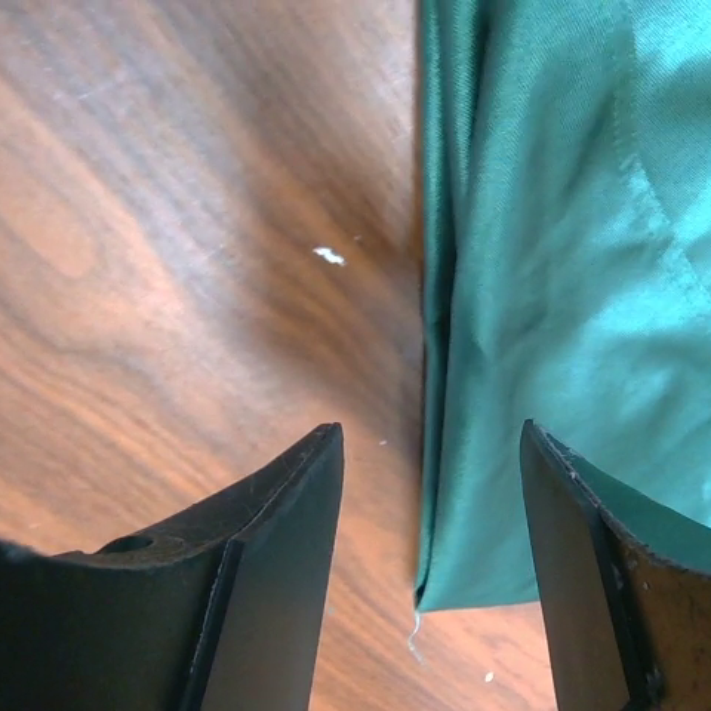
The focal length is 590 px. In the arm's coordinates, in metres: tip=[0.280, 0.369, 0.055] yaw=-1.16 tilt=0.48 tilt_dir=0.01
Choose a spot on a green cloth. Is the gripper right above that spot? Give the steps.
Green cloth: pixel (662, 177)
Going straight down, the gripper lands at: (404, 366)
Gap right in the picture ≈ 0.078 m
Gap up in the picture ≈ 0.058 m
Picture right, in the arm's axes = (cos(yaw), sin(yaw)) = (cos(-1.16), sin(-1.16)) = (0.399, -0.917)
Picture up, in the arm's axes = (-sin(yaw), cos(yaw)) = (0.917, 0.399)
Move = gap right × picture right + gap up × picture up = 0.078 × (0.399, -0.917) + 0.058 × (0.917, 0.399) = (0.084, -0.048) m
Target = tip + move = (0.280, 0.369) + (0.084, -0.048) = (0.364, 0.321) m
Distance to move = √(0.084² + (-0.048)²) = 0.097 m
Lined up (within 0.02 m)? 0.097 ≥ 0.02, so no
